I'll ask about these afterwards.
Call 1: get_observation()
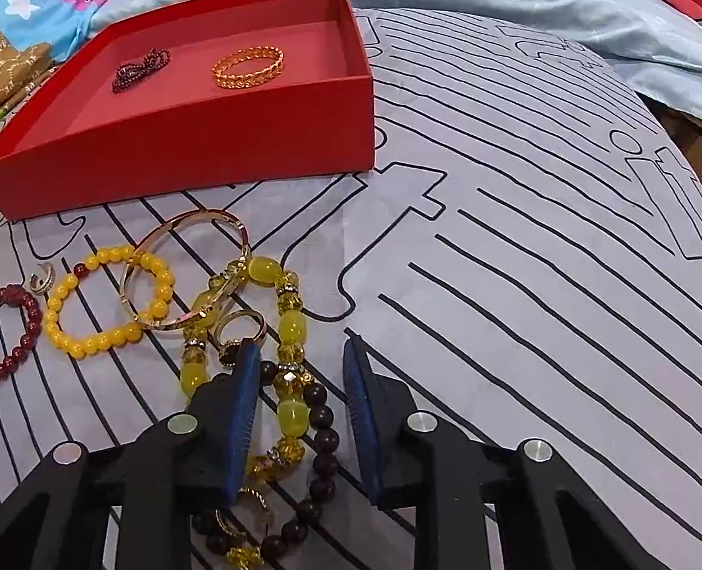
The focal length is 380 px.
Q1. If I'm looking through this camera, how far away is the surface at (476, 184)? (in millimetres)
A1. 175 mm.

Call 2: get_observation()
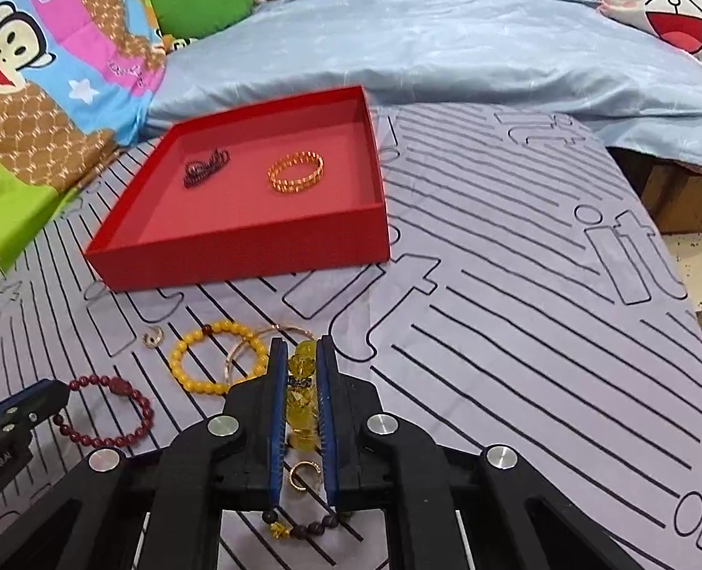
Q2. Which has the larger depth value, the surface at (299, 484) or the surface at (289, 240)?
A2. The surface at (289, 240).

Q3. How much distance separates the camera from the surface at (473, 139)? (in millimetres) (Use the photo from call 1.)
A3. 194 mm.

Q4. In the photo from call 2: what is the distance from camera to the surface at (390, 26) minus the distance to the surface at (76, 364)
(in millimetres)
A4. 390 mm.

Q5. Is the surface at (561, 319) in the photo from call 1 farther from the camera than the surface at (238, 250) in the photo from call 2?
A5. No.

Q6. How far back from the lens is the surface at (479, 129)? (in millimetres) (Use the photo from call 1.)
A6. 199 mm.

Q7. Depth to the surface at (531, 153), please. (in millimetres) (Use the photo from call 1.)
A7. 186 mm.

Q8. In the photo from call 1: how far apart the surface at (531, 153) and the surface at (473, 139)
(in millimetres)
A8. 34 mm.

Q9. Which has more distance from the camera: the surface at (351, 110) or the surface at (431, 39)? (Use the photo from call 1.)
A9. The surface at (431, 39).

